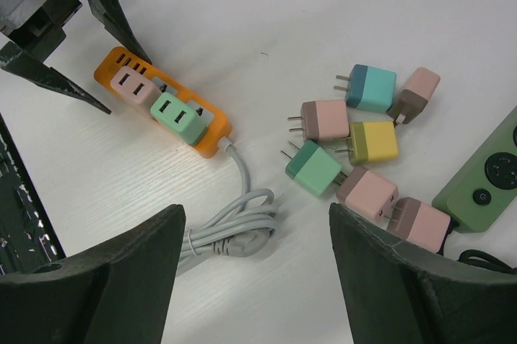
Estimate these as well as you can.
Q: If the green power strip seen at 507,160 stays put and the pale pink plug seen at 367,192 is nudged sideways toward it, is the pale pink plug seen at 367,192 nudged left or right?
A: right
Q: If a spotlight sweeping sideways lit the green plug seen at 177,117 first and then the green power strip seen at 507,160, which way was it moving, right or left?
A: right
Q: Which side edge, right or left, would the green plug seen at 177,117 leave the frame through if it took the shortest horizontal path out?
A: left
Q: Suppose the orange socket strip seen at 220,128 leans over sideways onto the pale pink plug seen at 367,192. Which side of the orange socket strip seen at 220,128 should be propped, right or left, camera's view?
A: right
